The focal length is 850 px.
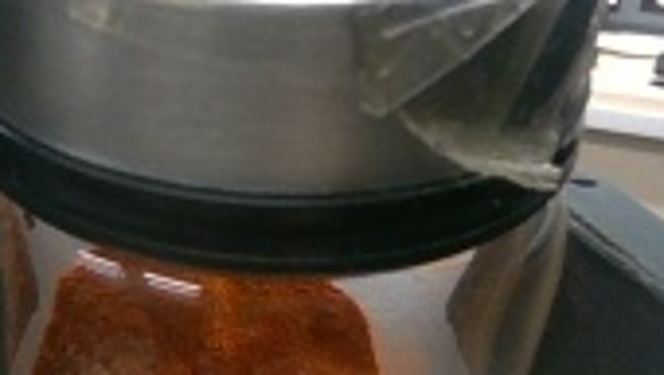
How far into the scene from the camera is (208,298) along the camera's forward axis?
0.06 m

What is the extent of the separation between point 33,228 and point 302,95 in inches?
0.95

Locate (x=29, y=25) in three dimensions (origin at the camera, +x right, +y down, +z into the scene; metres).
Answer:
(-0.021, -0.011, 0.055)

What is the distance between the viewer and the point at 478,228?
0.07 metres

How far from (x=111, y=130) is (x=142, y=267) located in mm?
11

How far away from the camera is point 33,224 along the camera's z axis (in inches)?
2.49

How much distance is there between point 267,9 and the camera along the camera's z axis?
5.3 cm

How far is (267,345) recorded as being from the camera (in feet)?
0.21

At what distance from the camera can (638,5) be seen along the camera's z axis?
1914 millimetres

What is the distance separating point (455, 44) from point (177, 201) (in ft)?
0.07

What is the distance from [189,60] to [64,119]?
11mm

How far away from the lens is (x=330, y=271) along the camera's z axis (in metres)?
0.06

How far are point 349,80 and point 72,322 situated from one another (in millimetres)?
30

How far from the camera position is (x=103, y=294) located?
6.4 centimetres

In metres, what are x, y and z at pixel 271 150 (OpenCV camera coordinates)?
(-0.004, -0.003, 0.057)

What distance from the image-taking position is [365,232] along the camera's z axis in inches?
2.44

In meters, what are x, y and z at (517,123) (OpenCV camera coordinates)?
(0.013, -0.005, 0.064)
